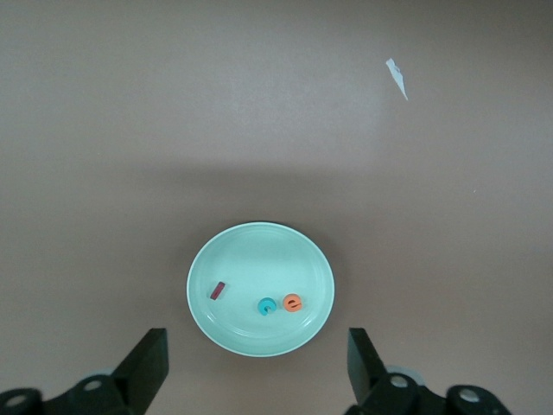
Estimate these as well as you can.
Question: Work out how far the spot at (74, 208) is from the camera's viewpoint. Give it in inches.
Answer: 17.3 inches.

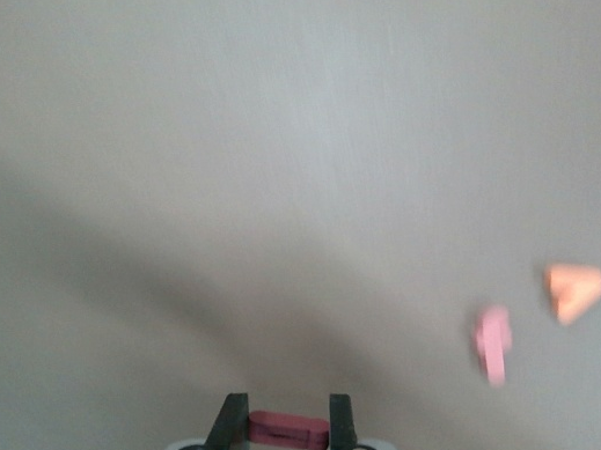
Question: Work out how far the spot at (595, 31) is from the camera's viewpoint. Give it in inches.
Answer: 8.0 inches.

